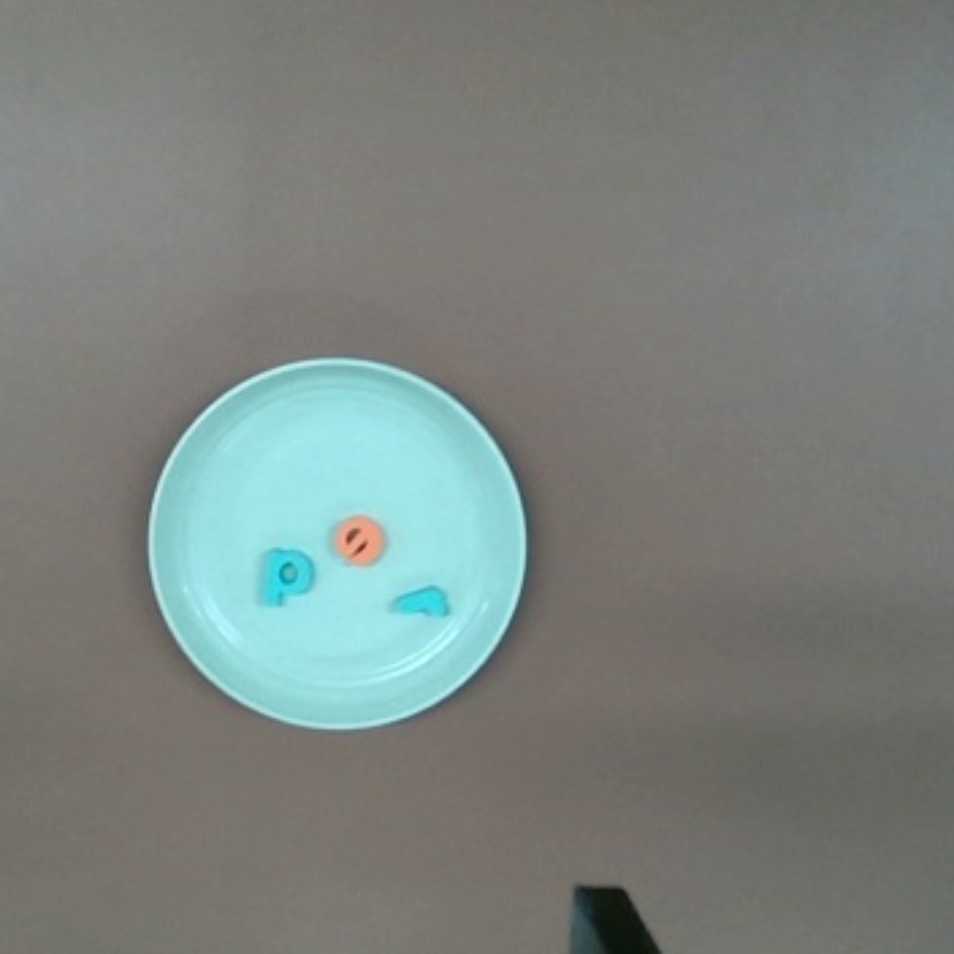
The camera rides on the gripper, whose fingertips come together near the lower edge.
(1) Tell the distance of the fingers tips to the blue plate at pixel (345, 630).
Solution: 414 mm from the fingertips.
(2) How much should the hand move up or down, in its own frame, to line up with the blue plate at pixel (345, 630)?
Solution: The gripper should go 44 mm down.
